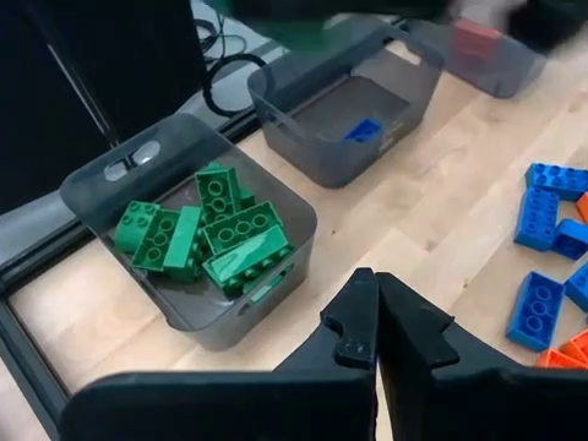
Along the camera's viewing axis, the spot at pixel (444, 226) is 40 centimeters out.
The range from the camera to the spot at pixel (50, 123) is 133 centimeters.
From the viewpoint of this photo, the spot at pixel (533, 331) is 31 centimeters away.
Measured from the camera, the spot at pixel (180, 216) is 38 centimeters away.
